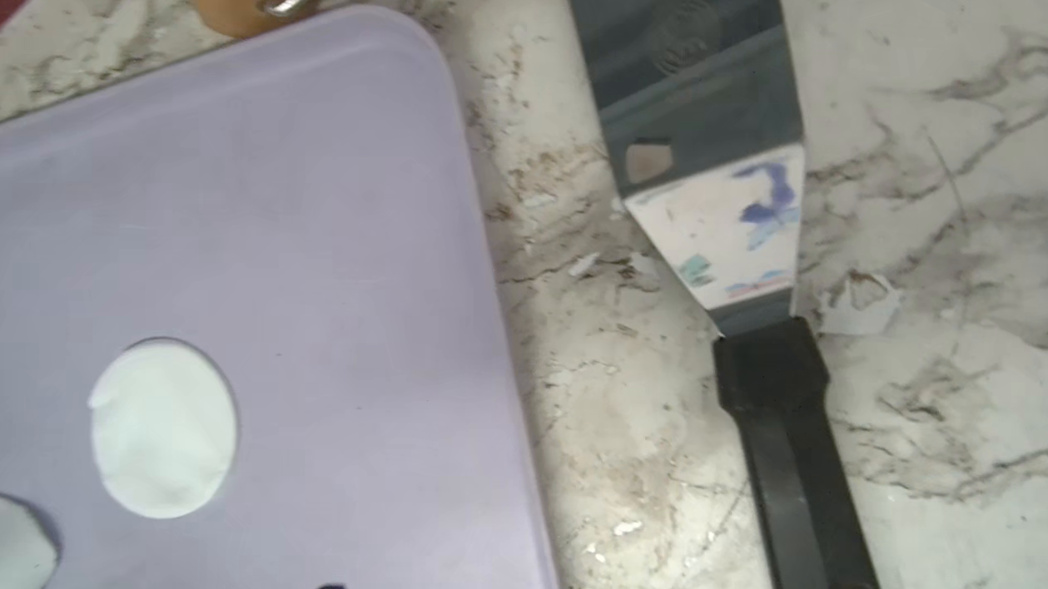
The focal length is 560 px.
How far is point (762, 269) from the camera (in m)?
0.180
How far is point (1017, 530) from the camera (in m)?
0.173
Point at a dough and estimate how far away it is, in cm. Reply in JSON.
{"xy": [164, 425], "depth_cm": 21.6}
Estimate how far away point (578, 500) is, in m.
0.193
